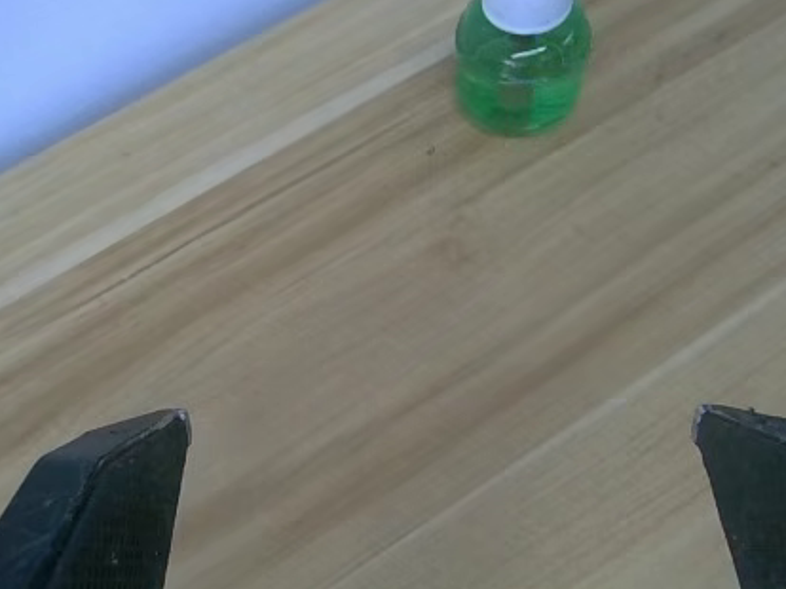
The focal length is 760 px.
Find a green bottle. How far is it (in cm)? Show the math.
Pixel: (524, 31)
Opposite edges: (460, 23), (587, 23)
Span in pixels = 587 − 460 = 127 px
Physical span ≈ 3.7 cm
Distance from the camera = focal length × physical span / span in pixels = 760 × 3.7 / 127 = 22.1 cm
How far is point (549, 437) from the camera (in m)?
0.201
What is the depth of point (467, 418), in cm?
20.6
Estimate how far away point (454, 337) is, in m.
0.216
